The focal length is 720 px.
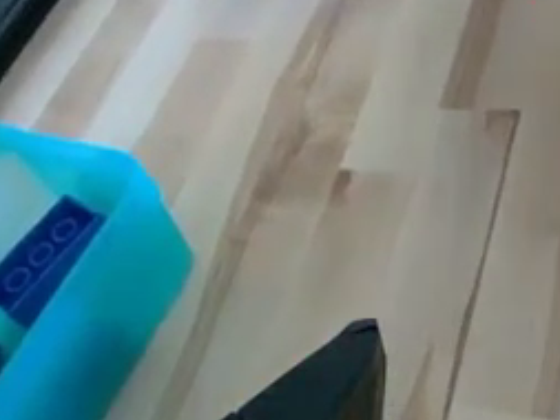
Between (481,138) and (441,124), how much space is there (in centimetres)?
2.4

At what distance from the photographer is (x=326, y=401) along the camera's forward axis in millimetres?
78

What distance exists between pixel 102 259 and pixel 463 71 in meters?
0.20

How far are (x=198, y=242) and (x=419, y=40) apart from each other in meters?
0.16

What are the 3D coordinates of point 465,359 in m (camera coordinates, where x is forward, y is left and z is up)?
(0.285, -0.076, -0.062)

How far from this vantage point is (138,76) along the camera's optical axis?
48.1cm

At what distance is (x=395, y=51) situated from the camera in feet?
1.32

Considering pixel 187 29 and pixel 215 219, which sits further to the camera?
pixel 187 29

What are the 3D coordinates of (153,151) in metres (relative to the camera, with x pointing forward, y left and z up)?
(0.432, 0.068, 0.033)

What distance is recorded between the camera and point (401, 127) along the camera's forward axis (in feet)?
1.21

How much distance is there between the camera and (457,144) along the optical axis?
0.35 metres

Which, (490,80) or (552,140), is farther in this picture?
(490,80)

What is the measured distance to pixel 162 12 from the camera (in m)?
0.51

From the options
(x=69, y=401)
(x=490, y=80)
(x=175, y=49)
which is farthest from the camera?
(x=175, y=49)

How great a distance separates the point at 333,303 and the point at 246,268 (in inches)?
2.06

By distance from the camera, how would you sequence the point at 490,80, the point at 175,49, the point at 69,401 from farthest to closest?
the point at 175,49 > the point at 490,80 > the point at 69,401

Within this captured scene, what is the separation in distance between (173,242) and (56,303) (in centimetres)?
7.0

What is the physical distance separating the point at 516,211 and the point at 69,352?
19.9 centimetres

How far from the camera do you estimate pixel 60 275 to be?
0.38 m

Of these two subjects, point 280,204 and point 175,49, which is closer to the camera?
point 280,204

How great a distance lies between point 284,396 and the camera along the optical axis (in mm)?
80

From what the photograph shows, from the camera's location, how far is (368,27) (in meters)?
0.42

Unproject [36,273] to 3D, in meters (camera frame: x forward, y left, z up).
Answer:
(0.385, 0.116, -0.031)
